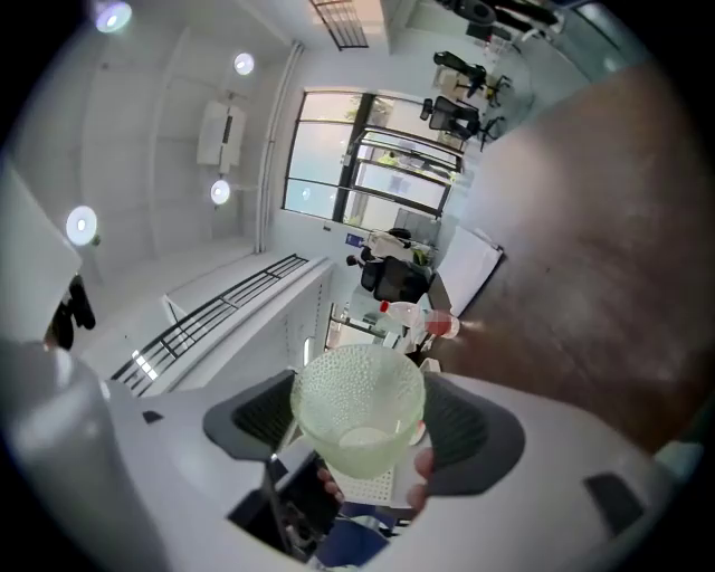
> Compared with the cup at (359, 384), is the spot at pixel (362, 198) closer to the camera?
No.
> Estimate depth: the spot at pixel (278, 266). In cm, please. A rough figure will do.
The depth is 391 centimeters.
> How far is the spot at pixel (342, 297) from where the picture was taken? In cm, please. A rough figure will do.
It's about 480 centimeters away.
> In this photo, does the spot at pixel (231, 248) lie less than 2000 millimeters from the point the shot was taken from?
No.
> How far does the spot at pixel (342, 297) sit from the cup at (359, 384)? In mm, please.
About 4741 millimeters, straight-line.
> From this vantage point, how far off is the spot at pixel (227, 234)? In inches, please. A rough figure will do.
I'd say 156 inches.
